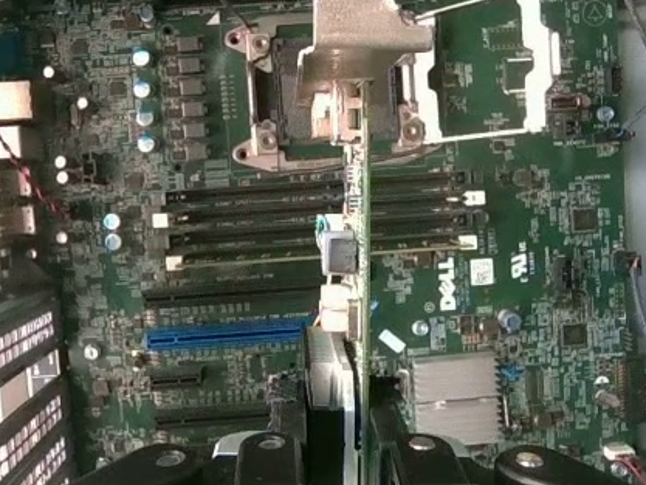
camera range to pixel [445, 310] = 12.2 inches
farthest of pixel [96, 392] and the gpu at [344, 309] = pixel [96, 392]
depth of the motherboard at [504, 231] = 12.2 inches
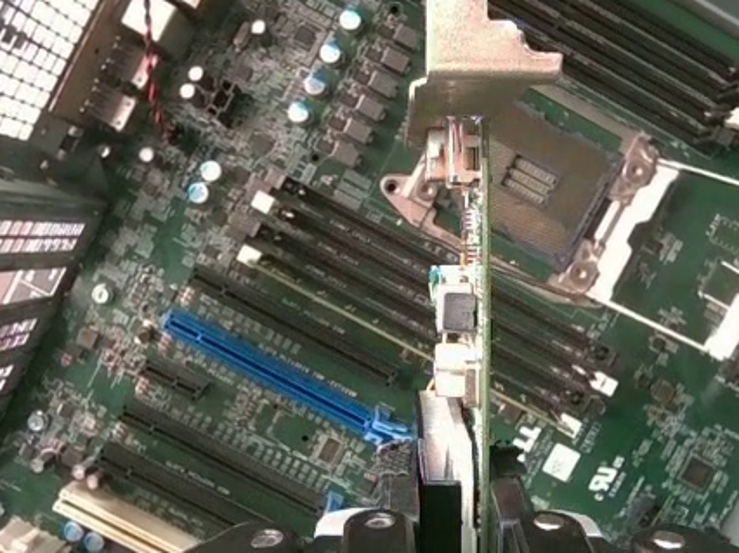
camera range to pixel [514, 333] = 10.7 inches
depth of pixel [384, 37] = 10.6 inches
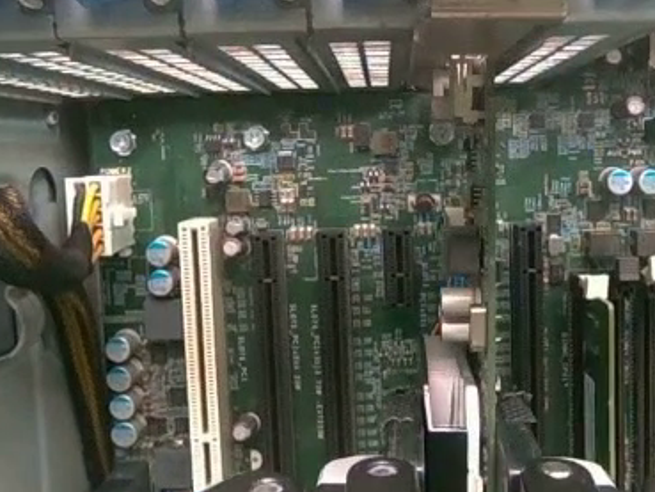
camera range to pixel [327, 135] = 8.7 inches
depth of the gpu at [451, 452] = 5.1 inches
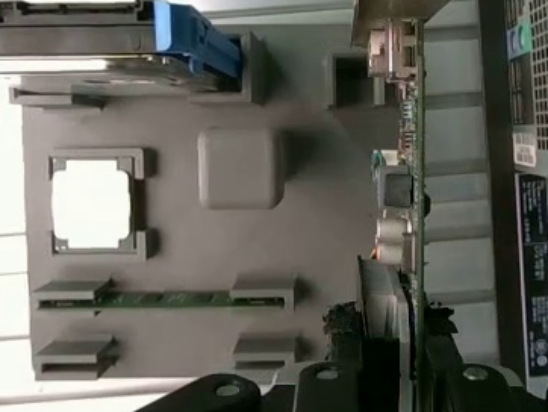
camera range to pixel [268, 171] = 8.4 inches
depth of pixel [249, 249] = 14.2 inches
